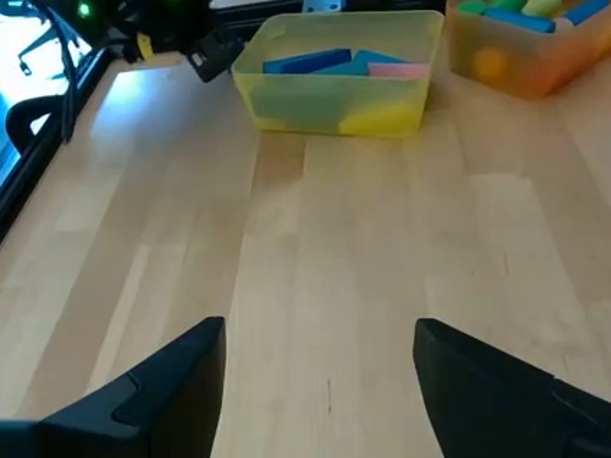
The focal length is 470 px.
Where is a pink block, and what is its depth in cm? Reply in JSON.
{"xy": [414, 71], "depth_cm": 41.5}
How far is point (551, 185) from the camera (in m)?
0.366
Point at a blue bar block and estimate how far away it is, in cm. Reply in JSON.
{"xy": [324, 61], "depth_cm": 46.1}
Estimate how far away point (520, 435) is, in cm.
6.7
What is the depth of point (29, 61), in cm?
287.9
